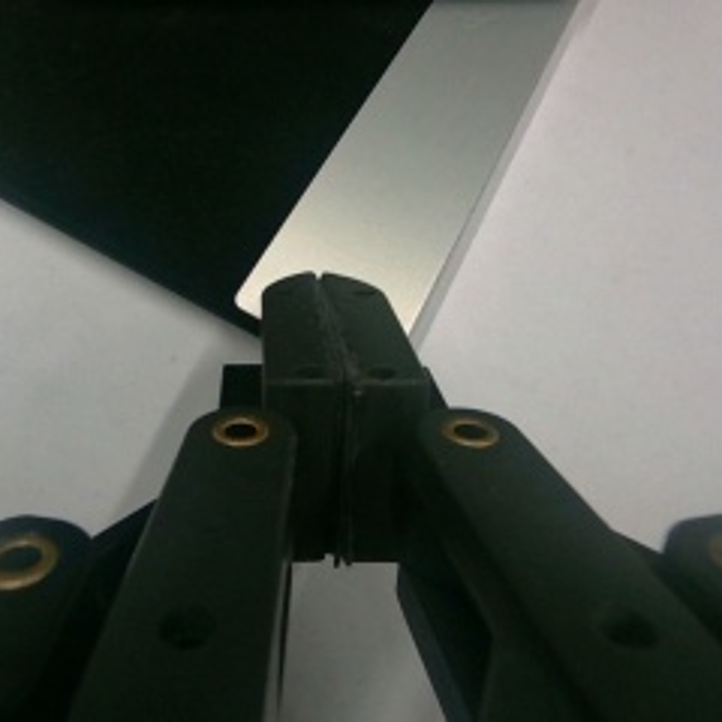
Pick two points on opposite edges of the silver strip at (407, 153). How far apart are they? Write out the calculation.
True span ~ 3.1 cm
Endpoints: (357, 120), (479, 202)
Apparent span = sqrt((479 - 357)**2 + (202 - 120)**2) = 147 px
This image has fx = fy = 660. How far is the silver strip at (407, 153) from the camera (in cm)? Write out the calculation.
Distance from the camera = focal length * true span / apparent span = 660 * 3.1 / 147 = 13.9 cm
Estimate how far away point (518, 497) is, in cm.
6.5
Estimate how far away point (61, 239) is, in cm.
11.8
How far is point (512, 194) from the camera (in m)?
0.135
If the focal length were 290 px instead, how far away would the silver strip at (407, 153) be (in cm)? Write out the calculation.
Distance from the camera = focal length * true span / apparent span = 290 * 3.1 / 147 = 6.1 cm
